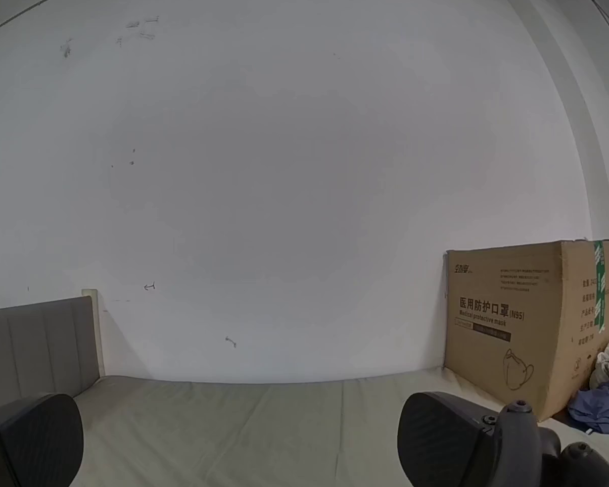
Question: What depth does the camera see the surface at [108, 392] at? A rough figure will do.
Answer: Approximately 775 millimetres.

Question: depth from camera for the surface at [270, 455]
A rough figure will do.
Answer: Approximately 559 millimetres.

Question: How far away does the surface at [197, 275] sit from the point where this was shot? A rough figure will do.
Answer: Approximately 1058 millimetres.

